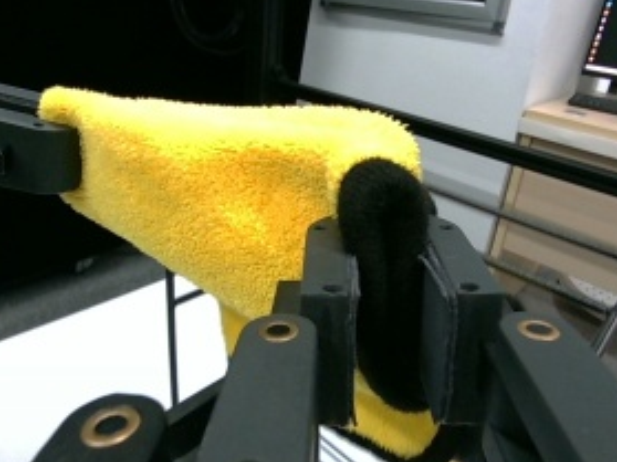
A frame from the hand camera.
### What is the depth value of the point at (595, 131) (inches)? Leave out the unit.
44.2

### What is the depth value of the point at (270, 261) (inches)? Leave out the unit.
5.4

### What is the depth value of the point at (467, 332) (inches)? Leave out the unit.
2.9

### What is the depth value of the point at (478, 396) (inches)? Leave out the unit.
3.0

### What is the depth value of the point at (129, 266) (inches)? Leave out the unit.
71.6

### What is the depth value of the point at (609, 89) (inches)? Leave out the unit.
56.8

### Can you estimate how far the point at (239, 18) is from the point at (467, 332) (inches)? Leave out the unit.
62.1

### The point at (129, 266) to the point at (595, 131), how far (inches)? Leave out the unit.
61.9

